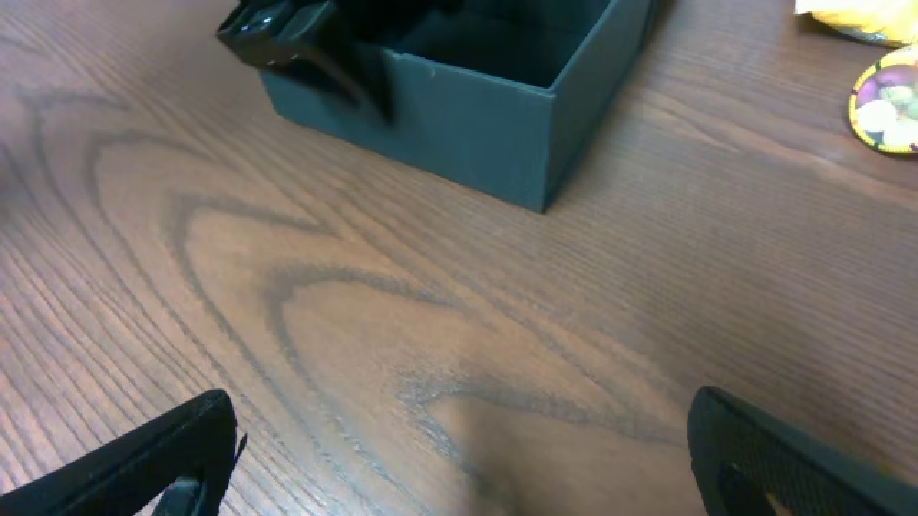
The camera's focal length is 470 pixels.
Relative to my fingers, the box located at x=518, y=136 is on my right.
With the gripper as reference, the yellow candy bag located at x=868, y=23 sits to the right.
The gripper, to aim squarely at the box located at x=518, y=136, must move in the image up.
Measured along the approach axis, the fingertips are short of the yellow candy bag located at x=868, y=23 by 0.269 meters.
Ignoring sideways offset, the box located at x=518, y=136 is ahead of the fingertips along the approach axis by 0.158 meters.
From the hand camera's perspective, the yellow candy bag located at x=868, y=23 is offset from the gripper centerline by 0.084 meters up.
